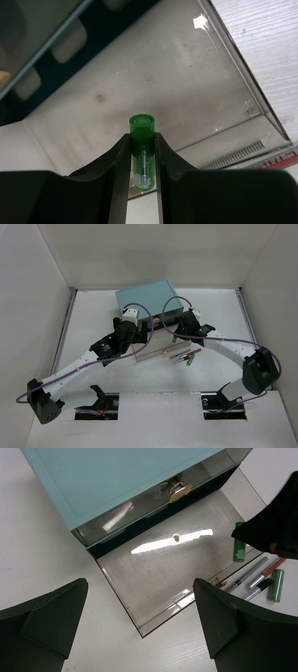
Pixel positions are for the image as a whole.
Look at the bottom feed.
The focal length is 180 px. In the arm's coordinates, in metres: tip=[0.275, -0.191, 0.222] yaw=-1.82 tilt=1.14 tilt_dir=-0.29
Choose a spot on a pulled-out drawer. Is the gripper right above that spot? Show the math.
Pulled-out drawer: at (153, 574)
Spot straight below the gripper: (139, 598)
Offset right in the image ≈ 0.028 m
Offset up in the image ≈ 0.047 m
Image right, in the arm's axes = (cos(yaw), sin(yaw)) = (cos(-1.82), sin(-1.82)) = (-0.247, -0.969)
Image up, in the arm's axes = (-sin(yaw), cos(yaw)) = (0.969, -0.247)
Move = offset right × image right + offset up × image up = 0.028 × (-0.247, -0.969) + 0.047 × (0.969, -0.247) = (0.039, -0.039) m
New position = tip + move = (0.275, -0.191) + (0.039, -0.039) = (0.314, -0.230) m
Length of the move = √(0.039² + (-0.039)²) = 0.055 m
Lined up (within 0.02 m)? 0.055 ≥ 0.02, so no
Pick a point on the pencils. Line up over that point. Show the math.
Pencils: at (248, 574)
Spot straight below the gripper: (139, 598)
Offset right in the image ≈ 0.229 m
Offset up in the image ≈ 0.048 m
Image right, in the arm's axes = (cos(yaw), sin(yaw)) = (cos(-1.82), sin(-1.82)) = (-0.247, -0.969)
Image up, in the arm's axes = (-sin(yaw), cos(yaw)) = (0.969, -0.247)
Move = offset right × image right + offset up × image up = 0.229 × (-0.247, -0.969) + 0.048 × (0.969, -0.247) = (-0.010, -0.234) m
New position = tip + move = (0.275, -0.191) + (-0.010, -0.234) = (0.265, -0.425) m
Length of the move = √((-0.010)² + (-0.234)²) = 0.234 m
Lined up before the move (within 0.02 m)? 0.234 ≥ 0.02, so no
